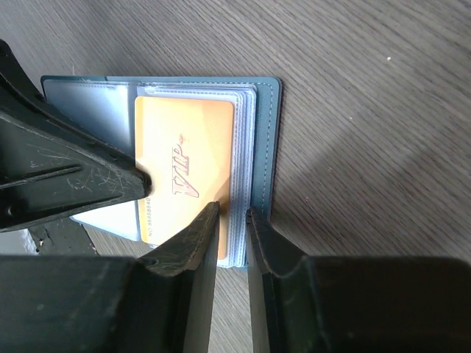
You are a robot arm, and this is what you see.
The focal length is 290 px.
### Distance from the jaw tips to the orange-tan card at (184, 135) along the approach axis? (in cm)
About 2.8 cm

### Is the closest approach of the TCP's axis to the orange-tan card at (184, 135) within 1 cm?
Nope

